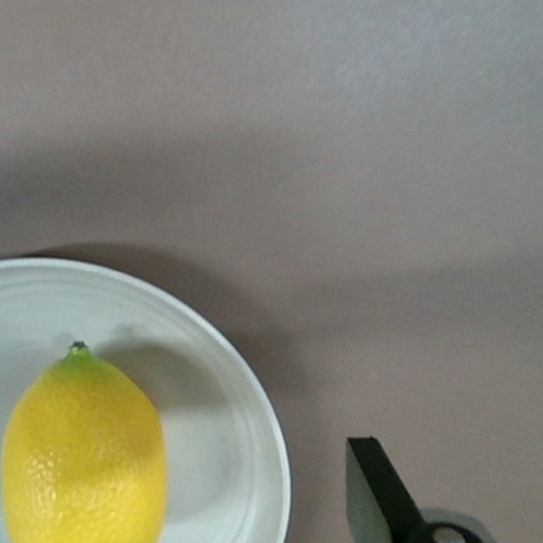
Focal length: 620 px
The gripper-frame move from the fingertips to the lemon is 32 millimeters left, 32 millimeters down and 50 millimeters forward.
